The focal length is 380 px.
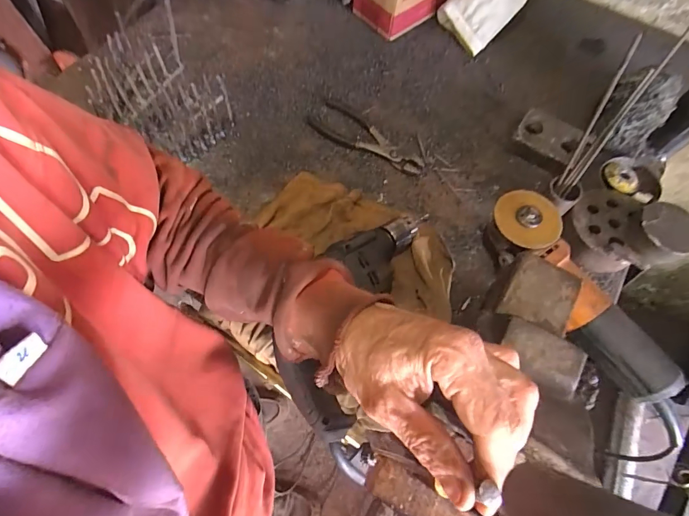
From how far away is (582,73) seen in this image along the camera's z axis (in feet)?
2.055

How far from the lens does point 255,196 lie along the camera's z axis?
22.10 inches

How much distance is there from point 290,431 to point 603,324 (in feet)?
3.355

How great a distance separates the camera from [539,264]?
0.392 meters

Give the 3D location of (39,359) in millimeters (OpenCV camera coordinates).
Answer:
(-124, 42, 148)

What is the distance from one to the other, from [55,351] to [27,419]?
0.029m

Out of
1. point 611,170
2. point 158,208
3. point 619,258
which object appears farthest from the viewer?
point 611,170

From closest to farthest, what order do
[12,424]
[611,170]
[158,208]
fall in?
[12,424] < [158,208] < [611,170]

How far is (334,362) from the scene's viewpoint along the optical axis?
253 mm

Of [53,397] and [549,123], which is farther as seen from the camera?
[549,123]

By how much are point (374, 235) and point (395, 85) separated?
0.331 m

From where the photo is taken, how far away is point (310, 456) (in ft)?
3.934

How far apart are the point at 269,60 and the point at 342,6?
0.182 metres

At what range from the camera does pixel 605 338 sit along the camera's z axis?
438 millimetres

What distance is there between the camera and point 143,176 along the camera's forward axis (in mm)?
288

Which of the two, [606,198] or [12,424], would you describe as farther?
[606,198]

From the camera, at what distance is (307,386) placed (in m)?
0.392

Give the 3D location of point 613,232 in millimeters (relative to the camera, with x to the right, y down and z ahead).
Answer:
(355, -33, 515)

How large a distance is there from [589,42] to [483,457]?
82.4 cm

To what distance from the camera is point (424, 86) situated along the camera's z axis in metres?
0.664

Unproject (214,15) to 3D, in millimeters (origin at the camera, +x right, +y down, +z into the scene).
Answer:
(-238, -442, 687)

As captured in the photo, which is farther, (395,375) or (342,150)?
(342,150)

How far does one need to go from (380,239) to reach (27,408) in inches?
15.54
